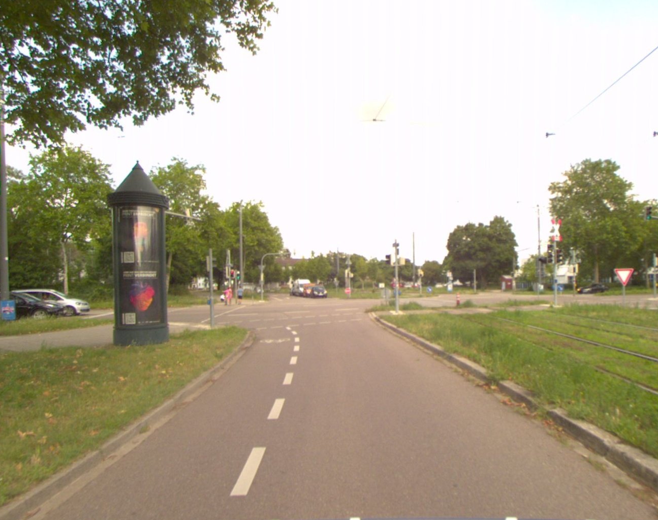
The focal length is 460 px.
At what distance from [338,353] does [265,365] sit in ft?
6.79

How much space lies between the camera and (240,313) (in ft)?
89.7

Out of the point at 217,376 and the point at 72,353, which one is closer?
the point at 217,376

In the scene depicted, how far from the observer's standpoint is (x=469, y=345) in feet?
32.0

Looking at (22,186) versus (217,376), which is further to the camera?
(22,186)

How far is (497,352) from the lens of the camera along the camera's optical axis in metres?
8.39

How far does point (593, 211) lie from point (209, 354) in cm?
6384

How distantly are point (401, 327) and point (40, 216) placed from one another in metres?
38.2

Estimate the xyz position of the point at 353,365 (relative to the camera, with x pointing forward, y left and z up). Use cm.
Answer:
(955, -53, -222)

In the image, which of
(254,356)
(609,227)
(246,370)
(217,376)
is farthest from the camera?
(609,227)

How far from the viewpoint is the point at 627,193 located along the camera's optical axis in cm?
5844

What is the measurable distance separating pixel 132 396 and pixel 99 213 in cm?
4391

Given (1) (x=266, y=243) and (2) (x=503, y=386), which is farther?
(1) (x=266, y=243)

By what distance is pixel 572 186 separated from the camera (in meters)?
61.7

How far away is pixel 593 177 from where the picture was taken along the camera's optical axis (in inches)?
2460

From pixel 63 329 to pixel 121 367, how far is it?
1233 centimetres

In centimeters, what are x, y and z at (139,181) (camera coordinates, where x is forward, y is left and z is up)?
(1404, 549, 226)

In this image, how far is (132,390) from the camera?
735cm

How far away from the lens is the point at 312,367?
9.51 m

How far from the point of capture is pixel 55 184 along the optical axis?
4089cm

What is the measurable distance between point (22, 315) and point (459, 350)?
23643 millimetres

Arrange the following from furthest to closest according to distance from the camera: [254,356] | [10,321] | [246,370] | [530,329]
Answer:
1. [10,321]
2. [530,329]
3. [254,356]
4. [246,370]

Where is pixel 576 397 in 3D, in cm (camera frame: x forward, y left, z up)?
(523, -295, -164)
